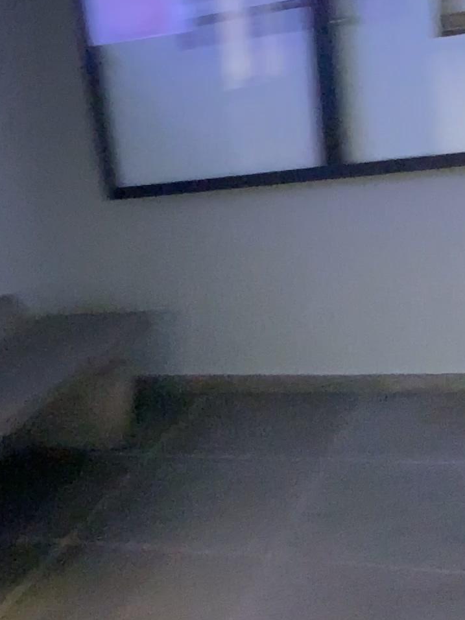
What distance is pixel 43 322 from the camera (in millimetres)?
4132

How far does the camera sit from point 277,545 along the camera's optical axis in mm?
3047

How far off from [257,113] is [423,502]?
1.65 metres

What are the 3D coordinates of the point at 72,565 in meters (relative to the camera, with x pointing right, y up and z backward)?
(-0.48, -0.77, -3.07)

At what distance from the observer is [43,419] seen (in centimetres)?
385

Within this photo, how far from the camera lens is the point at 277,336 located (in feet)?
14.0

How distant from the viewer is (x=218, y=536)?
3.15 meters

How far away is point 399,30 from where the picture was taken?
12.4 ft

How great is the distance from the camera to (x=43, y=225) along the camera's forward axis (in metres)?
4.33

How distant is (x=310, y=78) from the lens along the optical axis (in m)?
3.93

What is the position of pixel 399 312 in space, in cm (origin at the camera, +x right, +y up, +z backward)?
(64, -1, -409)

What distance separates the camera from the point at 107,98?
421 centimetres

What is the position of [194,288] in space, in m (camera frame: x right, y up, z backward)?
(-0.16, 0.09, -4.35)
